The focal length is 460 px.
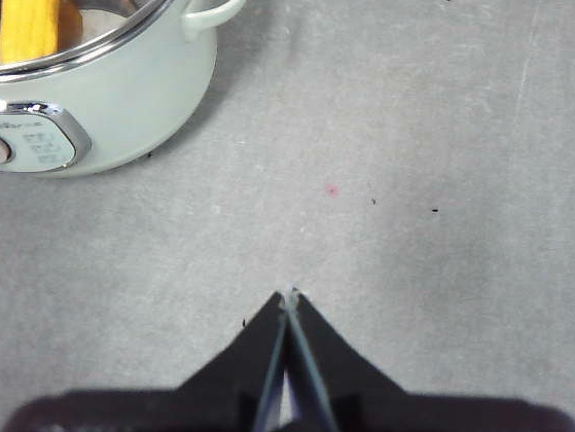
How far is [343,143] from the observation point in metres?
0.419

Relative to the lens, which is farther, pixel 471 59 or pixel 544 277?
pixel 471 59

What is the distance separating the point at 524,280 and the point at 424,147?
5.54 inches

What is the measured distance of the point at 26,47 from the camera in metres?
0.333

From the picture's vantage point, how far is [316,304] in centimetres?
36.2

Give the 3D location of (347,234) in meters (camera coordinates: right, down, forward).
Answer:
(0.050, 0.015, 0.386)

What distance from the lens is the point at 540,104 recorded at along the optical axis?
44.9 centimetres

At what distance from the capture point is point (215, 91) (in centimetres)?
43.3

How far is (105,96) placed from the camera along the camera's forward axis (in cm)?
29.8

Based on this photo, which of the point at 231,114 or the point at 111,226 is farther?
the point at 231,114

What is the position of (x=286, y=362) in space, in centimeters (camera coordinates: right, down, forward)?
(0.0, 3.6, 11.5)

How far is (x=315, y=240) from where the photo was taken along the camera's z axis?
1.255ft

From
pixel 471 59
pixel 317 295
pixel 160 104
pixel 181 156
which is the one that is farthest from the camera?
pixel 471 59

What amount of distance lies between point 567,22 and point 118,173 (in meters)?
0.485

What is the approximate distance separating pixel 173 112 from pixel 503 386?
1.066 ft

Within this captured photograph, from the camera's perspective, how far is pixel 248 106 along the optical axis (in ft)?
1.405

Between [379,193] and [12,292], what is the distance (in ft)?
0.982

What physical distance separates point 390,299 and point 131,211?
221 millimetres

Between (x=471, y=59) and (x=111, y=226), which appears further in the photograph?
(x=471, y=59)

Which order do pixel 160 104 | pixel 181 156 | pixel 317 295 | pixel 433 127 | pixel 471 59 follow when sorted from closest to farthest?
pixel 160 104
pixel 317 295
pixel 181 156
pixel 433 127
pixel 471 59

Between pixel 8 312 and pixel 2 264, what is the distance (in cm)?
3.8

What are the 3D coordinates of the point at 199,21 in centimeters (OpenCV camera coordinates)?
(-5.9, -13.1, 31.2)

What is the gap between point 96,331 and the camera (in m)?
0.344
